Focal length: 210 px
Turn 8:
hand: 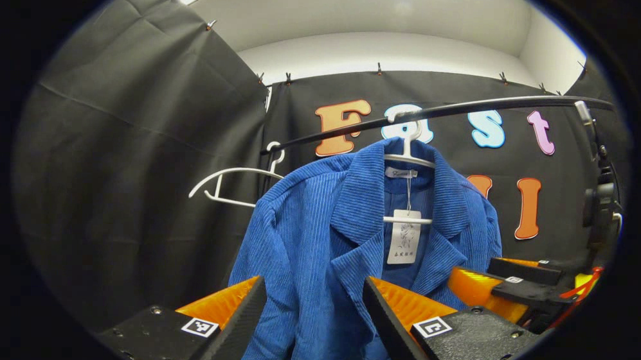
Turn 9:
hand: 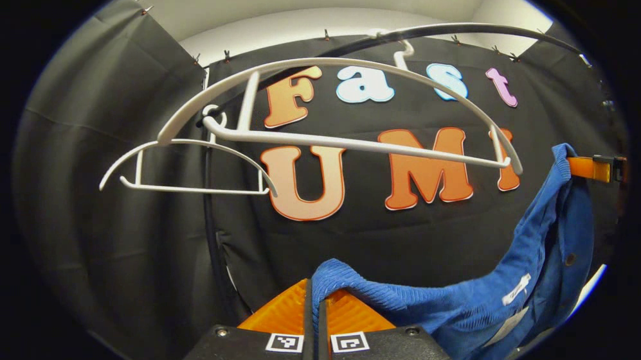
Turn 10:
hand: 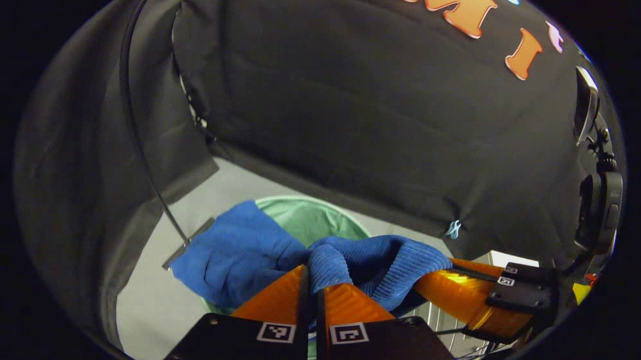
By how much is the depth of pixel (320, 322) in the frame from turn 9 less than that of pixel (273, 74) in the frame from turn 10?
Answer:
20.3in
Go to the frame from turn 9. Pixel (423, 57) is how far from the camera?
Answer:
27.9in
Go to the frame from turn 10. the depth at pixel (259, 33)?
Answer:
18.7in
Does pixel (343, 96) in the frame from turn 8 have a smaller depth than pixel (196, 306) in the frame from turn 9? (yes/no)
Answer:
No
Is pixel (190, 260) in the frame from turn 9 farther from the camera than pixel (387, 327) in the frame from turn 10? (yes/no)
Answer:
Yes
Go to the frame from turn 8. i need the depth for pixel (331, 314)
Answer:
8.3in
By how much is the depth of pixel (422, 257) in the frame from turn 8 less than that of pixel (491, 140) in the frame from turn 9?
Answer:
14.5in
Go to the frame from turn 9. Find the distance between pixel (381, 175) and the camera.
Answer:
27.4in
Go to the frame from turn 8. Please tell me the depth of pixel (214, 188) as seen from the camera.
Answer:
28.4in
